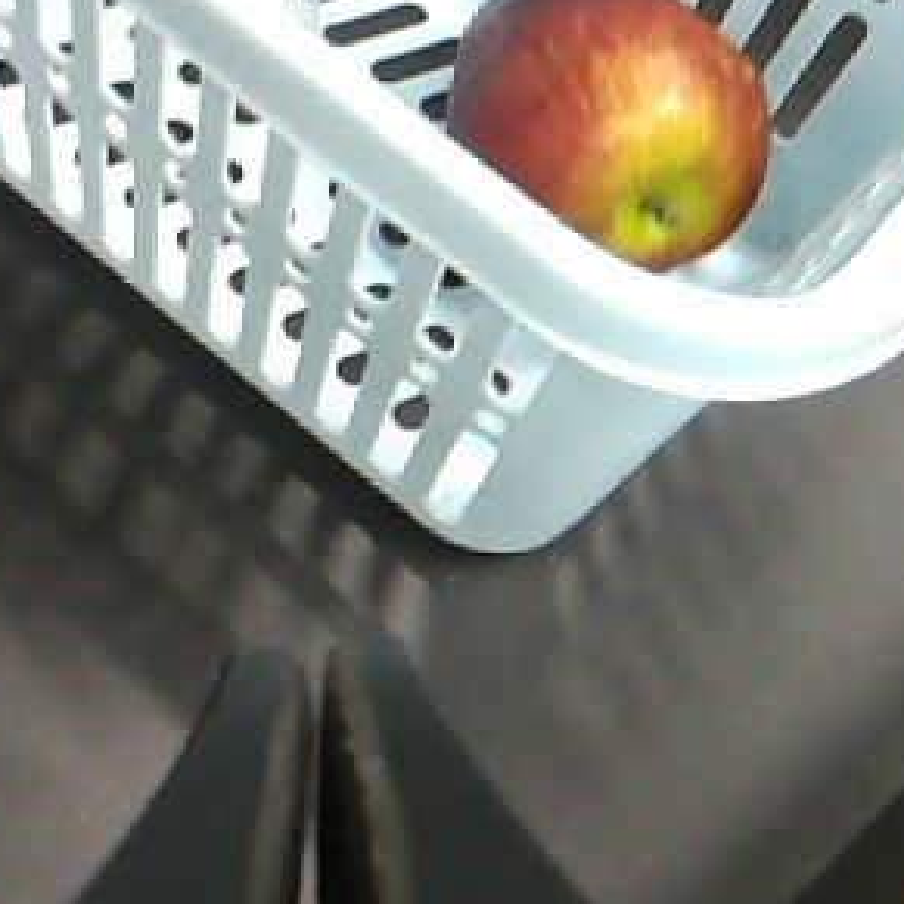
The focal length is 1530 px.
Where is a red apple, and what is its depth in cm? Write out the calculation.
Pixel: (598, 91)
Edges: (483, 9), (750, 202)
Size in the image = √((750 − 483)² + (202 − 9)²) = 329 px
True size ≈ 7.9 cm
Distance from the camera = focal length × true size / size in the image = 1530 × 7.9 / 329 = 36.7 cm
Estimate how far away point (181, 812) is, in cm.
8.9
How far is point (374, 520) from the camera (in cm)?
36.3
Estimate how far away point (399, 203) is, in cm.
23.6
